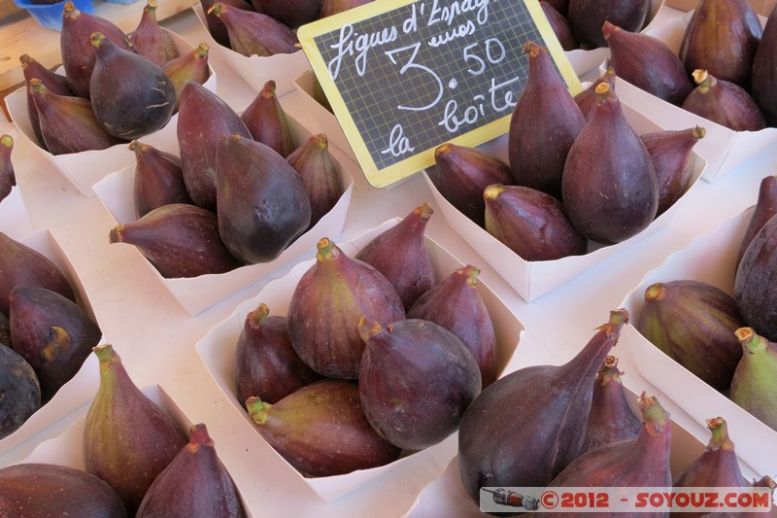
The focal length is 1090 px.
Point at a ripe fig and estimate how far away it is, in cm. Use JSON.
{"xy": [534, 406], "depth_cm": 41.8}
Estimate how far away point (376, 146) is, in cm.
59.4
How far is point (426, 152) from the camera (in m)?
0.601
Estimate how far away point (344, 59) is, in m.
0.597
